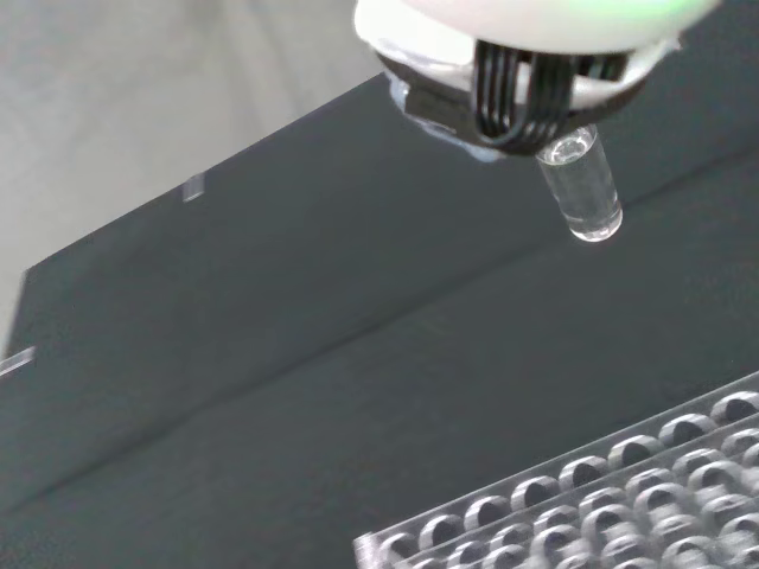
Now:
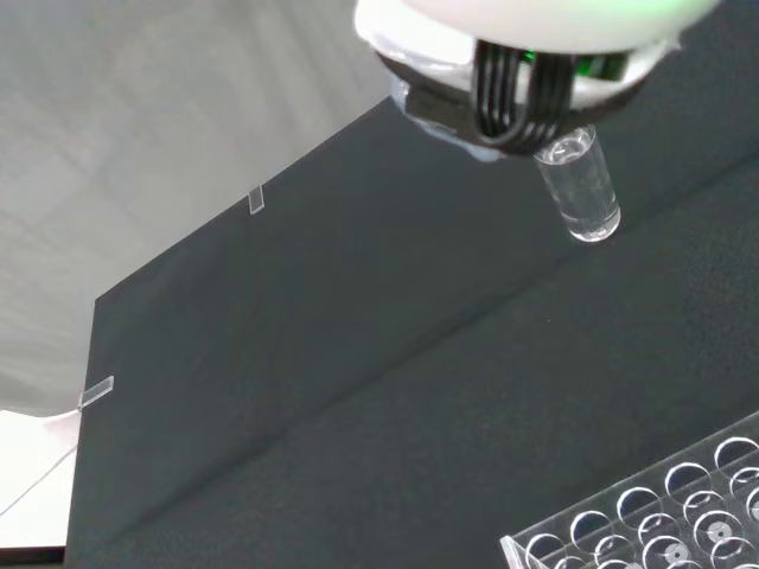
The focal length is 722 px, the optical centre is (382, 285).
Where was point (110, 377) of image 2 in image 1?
[31, 348]
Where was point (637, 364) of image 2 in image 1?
[527, 377]
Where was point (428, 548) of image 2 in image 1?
[307, 543]
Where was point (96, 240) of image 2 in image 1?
[43, 212]
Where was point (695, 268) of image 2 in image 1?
[593, 289]
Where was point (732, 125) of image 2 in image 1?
[648, 153]
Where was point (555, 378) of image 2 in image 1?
[450, 385]
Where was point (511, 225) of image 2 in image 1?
[432, 232]
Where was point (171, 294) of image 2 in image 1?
[99, 272]
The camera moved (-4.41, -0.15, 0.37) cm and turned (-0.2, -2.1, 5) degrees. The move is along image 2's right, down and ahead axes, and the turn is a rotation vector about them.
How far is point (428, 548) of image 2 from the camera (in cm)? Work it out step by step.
Same point in image 1: (307, 543)
Lens distortion: small
Without the rotation = (307, 543) rotated by (0.2, 2.1, -5) degrees = (356, 544)
Shift in x = 356 - 428 = -72 px
Pixels from centre = 356 - 382 = -26 px
Depth = (focal length * move right - pixels from centre * move ahead) / shift = (722 * (-4.41) - (-26) * 0.37) / (-72) = (-3184.02 - (-9.62)) / (-72) = -3174.4 / (-72) = 44.1 cm
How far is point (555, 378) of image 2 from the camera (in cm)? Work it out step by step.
Same point in image 1: (450, 385)
Lens distortion: small
Without the rotation = (450, 385) rotated by (0.2, 2.1, -5) degrees = (485, 375)
Shift in x = 485 - 555 = -70 px
Pixels from centre = 485 - 382 = 103 px
Depth = (focal length * move right - pixels from centre * move ahead) / shift = (722 * (-4.41) - 103 * 0.37) / (-70) = (-3184.02 - 38.11) / (-70) = -3222.13 / (-70) = 46.0 cm
